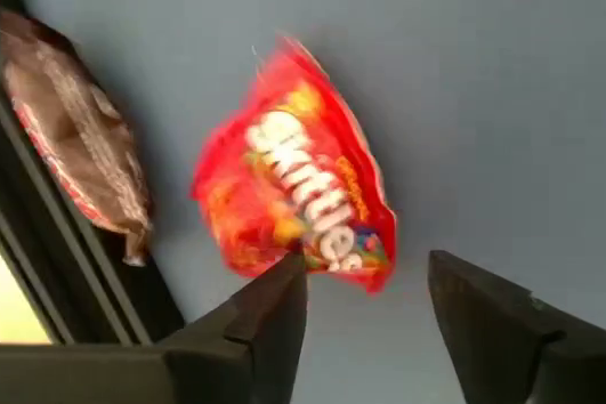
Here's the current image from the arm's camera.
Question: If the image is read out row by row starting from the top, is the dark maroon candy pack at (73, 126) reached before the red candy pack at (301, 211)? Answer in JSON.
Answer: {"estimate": "yes"}

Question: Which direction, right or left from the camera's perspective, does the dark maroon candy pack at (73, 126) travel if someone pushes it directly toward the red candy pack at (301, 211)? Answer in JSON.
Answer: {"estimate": "right"}

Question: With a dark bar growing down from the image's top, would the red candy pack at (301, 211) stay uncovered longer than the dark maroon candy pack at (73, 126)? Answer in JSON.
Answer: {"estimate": "yes"}

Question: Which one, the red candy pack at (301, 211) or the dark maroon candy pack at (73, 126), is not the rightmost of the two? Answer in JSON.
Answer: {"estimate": "the dark maroon candy pack"}

